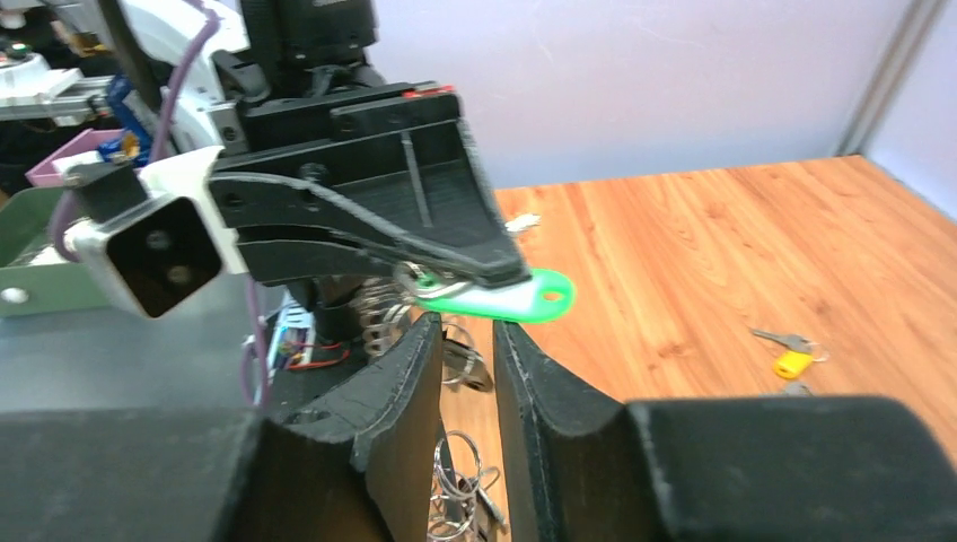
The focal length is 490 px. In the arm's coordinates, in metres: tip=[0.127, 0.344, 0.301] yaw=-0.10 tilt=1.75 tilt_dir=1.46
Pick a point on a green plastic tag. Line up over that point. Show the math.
Green plastic tag: at (533, 302)
Where the gripper would land: (454, 326)
Offset right in the picture ≈ 0.023 m
Offset up in the picture ≈ -0.006 m, ignoring height (the point only appears above the landing spot because of the viewpoint)
Picture right, in the arm's axes = (cos(yaw), sin(yaw)) = (cos(-0.10), sin(-0.10)) = (0.995, -0.100)
Picture up, in the arm's axes = (-sin(yaw), cos(yaw)) = (0.100, 0.995)
Move = offset right × picture right + offset up × picture up = 0.023 × (0.995, -0.100) + (-0.006) × (0.100, 0.995) = (0.022, -0.008) m
New position = tip + move = (0.127, 0.344) + (0.022, -0.008) = (0.149, 0.336) m
Distance to move = √(0.022² + (-0.008)²) = 0.023 m
Already lined up (within 0.02 m)? 0.023 ≥ 0.02, so no
